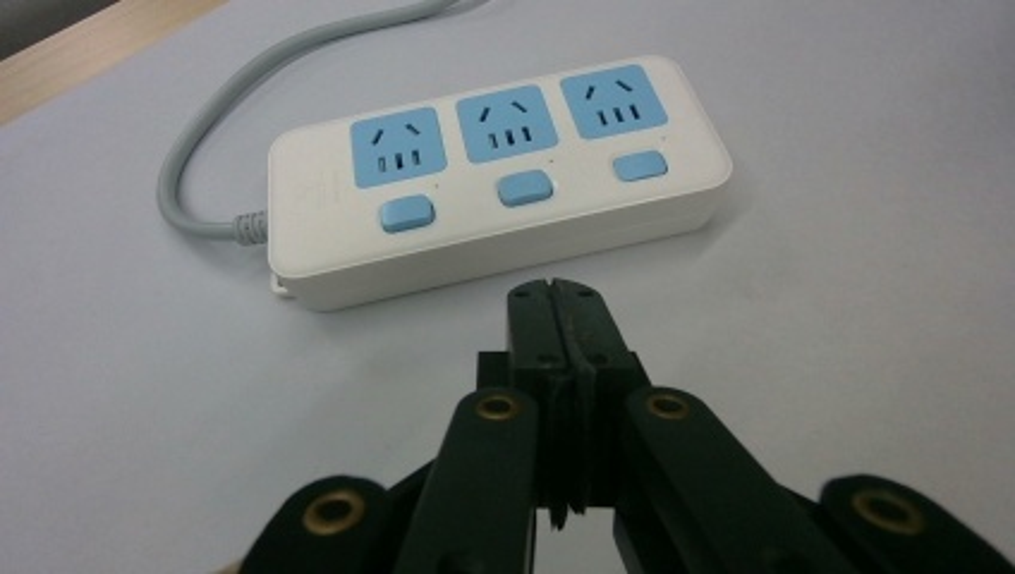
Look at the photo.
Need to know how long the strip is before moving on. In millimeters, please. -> 166
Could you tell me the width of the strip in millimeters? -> 73
